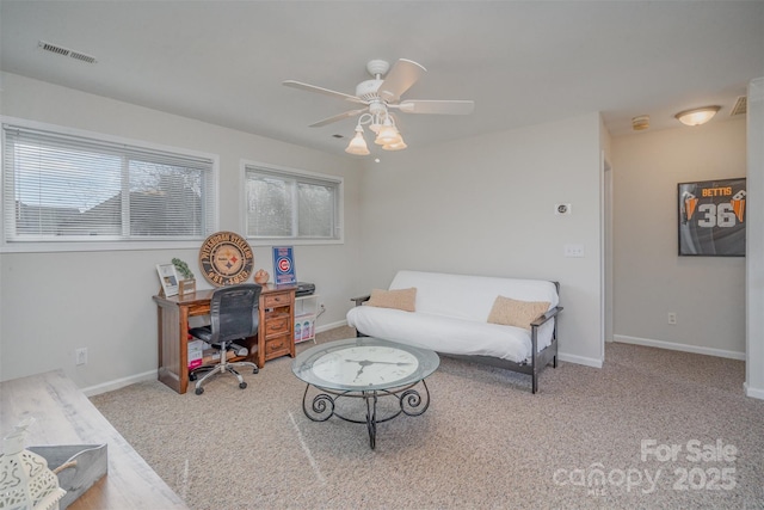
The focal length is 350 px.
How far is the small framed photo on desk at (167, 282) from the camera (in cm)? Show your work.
Edge pixels: (165, 263), (173, 296)
True size ≈ 30.5 cm
Size in pixels = √((173 - 165)² + (296 - 263)²) = 34 px
Distance = focal length × true size / size in pixels = 350 × 30.5 / 34 = 314.0 cm
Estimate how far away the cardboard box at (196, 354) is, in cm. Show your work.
Edge pixels: (195, 339), (194, 369)
True size ≈ 27.2 cm
Size in pixels = √((195 - 194)² + (369 - 339)²) = 30 px
Distance = focal length × true size / size in pixels = 350 × 27.2 / 30 = 317.3 cm
